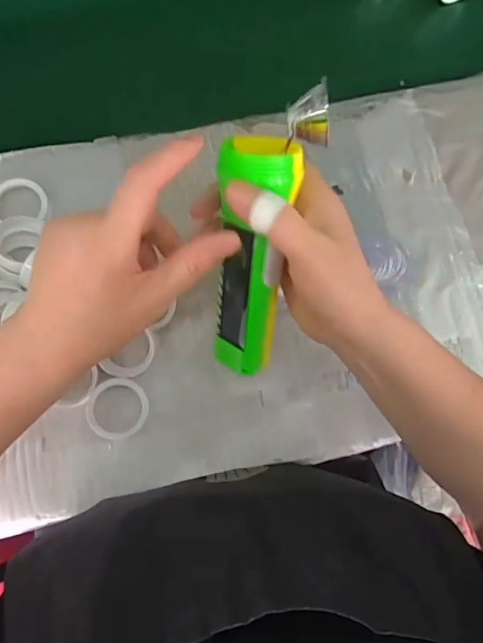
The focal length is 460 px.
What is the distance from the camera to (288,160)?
26.7cm

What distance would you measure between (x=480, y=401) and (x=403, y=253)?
0.581ft

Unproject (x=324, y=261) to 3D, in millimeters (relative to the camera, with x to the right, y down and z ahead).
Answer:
(46, -33, 270)

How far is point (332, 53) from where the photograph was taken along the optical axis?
21.71 inches

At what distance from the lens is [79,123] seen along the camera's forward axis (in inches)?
22.88

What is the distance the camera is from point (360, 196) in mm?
457

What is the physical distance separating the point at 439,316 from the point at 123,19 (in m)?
0.48

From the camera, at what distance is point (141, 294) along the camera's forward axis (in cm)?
25.8

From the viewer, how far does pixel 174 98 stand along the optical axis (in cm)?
58.9

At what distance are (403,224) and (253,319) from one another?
0.698 feet

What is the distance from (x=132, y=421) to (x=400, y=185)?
1.097ft

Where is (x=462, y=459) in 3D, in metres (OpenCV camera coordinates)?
(0.152, 0.097, 0.324)

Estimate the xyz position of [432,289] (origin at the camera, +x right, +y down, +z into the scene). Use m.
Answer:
(0.176, -0.028, 0.445)

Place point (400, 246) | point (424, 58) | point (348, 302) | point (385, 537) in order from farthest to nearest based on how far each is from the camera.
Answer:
point (424, 58) → point (400, 246) → point (348, 302) → point (385, 537)

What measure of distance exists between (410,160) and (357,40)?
0.587 ft

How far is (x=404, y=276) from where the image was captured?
0.44 m

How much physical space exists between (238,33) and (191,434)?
0.47 m

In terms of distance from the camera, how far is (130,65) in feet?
1.87

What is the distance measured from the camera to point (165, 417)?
392 mm

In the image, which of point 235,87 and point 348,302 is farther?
point 235,87

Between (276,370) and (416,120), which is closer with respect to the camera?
(276,370)

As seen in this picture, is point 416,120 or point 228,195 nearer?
point 228,195

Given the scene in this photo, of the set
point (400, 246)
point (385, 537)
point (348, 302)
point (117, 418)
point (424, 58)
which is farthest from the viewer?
point (424, 58)
